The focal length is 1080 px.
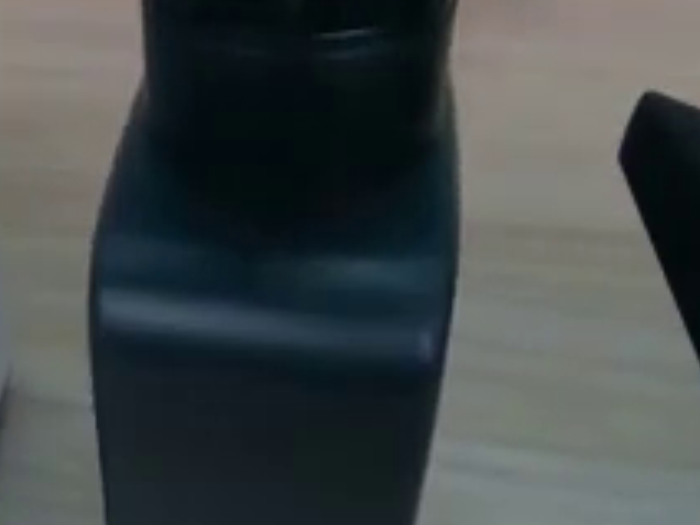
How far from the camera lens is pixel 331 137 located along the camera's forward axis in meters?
0.101

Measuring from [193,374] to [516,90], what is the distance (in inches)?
8.18

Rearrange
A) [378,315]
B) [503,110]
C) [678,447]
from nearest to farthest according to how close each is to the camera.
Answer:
[378,315]
[678,447]
[503,110]

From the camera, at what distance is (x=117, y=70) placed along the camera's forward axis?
0.975 ft

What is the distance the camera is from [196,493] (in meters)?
0.117

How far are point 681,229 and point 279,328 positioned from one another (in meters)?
0.043

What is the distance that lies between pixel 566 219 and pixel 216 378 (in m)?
0.167

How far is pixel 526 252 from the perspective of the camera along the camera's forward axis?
0.250 m

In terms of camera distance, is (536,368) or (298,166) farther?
(536,368)

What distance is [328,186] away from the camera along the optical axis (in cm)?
10.5

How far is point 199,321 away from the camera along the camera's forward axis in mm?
103

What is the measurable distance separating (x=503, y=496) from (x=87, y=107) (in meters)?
0.149

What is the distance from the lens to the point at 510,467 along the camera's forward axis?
0.689 feet

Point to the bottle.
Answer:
(275, 361)

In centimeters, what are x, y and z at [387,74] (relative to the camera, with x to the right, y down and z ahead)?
(0.3, -1.7, 9.9)

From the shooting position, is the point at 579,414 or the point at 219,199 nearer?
the point at 219,199

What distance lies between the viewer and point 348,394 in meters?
0.106

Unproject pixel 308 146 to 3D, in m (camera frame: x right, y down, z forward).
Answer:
(-0.004, -0.011, 0.102)
